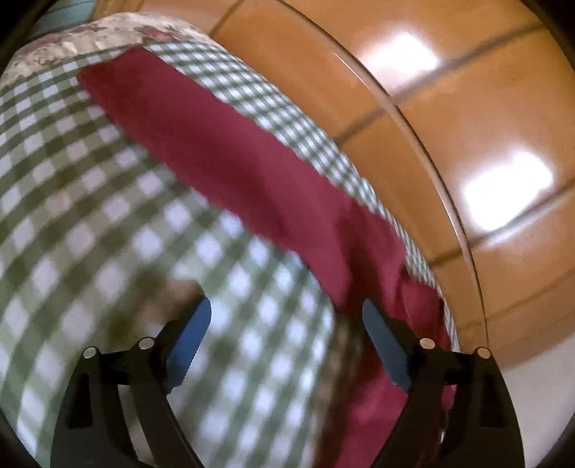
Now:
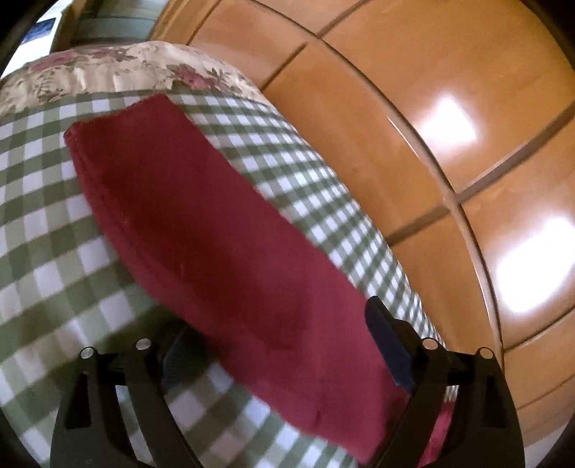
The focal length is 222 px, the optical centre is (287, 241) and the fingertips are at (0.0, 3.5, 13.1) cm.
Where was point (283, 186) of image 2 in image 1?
[234, 95]
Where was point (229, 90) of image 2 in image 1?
[185, 38]
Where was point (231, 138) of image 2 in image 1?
[191, 68]
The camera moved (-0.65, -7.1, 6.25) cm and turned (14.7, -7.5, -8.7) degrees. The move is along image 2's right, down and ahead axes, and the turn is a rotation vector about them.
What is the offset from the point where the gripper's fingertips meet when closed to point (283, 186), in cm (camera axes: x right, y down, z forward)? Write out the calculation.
In image 1: (234, 95)
Lens distortion: too large to triangulate
Depth ~ 19.9 cm
Right of the camera ~ -0.4 cm
Down from the camera ~ -5.1 cm
Offset = (right, down, depth) - fingertips = (-0.4, -5.1, 19.9) - (0.0, 3.5, 13.1) = (-0.4, -8.6, 6.8) cm
Between the fingers? no
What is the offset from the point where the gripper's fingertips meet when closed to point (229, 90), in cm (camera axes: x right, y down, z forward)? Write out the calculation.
In image 1: (185, 38)
Lens distortion: too large to triangulate
Depth ~ 21.8 cm
Right of the camera ~ -7.1 cm
Down from the camera ~ -18.5 cm
Offset = (right, down, depth) - fingertips = (-7.1, -18.5, 21.8) - (0.0, 3.5, 13.1) = (-7.1, -22.0, 8.7) cm
Between the fingers? no
